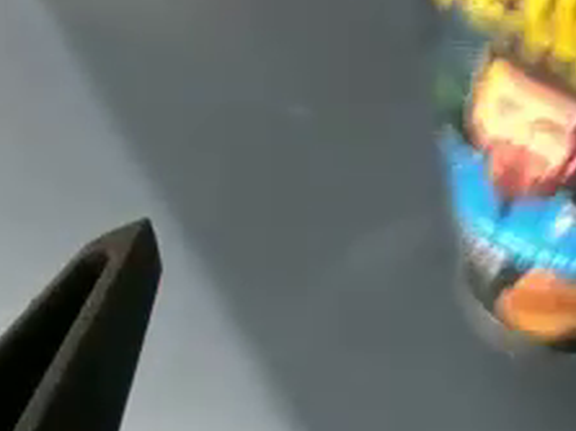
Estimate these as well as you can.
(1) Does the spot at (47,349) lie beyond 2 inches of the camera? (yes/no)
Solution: Yes
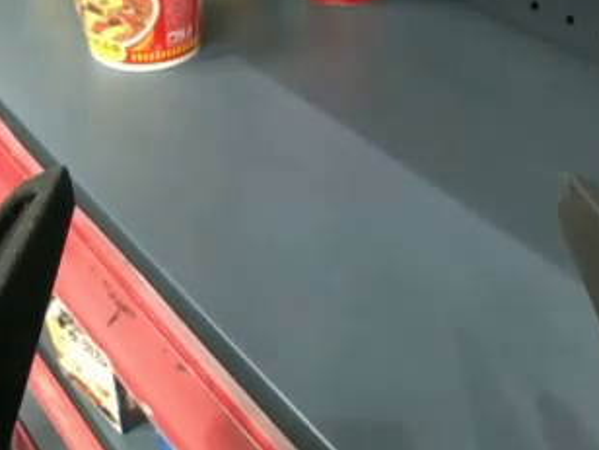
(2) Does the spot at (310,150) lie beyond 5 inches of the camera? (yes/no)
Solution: Yes
